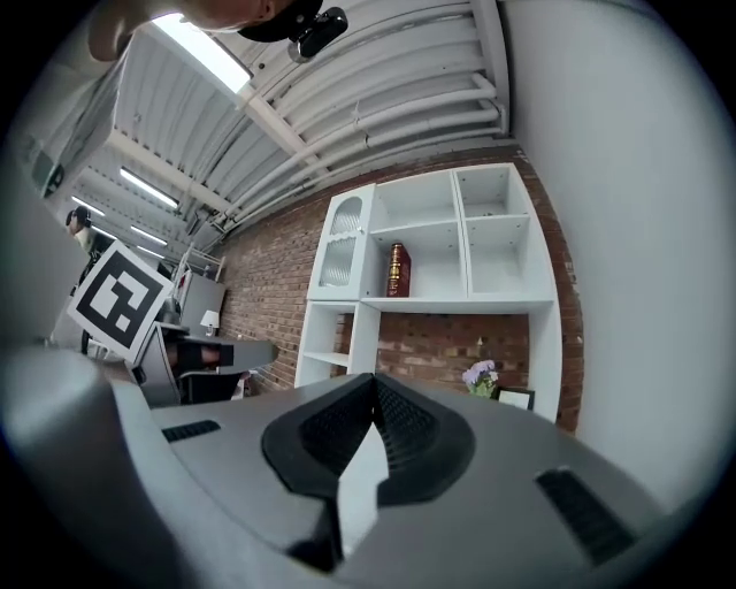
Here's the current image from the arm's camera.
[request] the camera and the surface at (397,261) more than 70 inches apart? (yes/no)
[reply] No
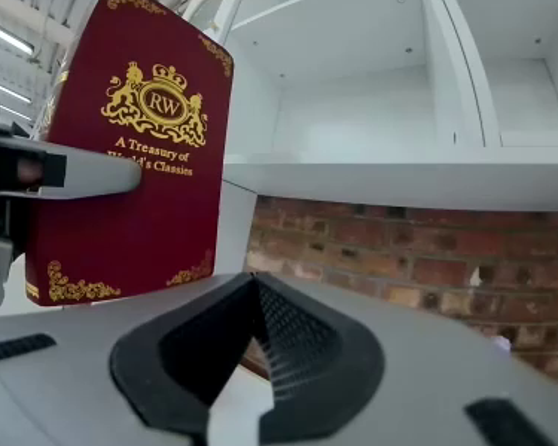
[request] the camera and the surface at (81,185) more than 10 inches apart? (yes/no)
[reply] No
